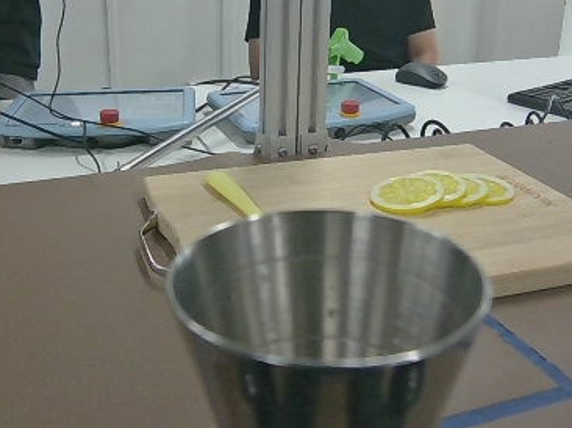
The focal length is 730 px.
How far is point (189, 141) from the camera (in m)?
1.029
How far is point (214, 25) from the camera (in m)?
2.691
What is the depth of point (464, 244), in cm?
51.2
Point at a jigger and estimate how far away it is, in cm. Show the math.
Position in the image: (332, 417)
Edge pixels: (193, 353), (464, 353)
Size in pixels = 464 - 193 = 271 px
Physical size: about 7.0 cm
Distance = focal length * physical size / size in pixels = 730 * 7.0 / 271 = 18.9 cm
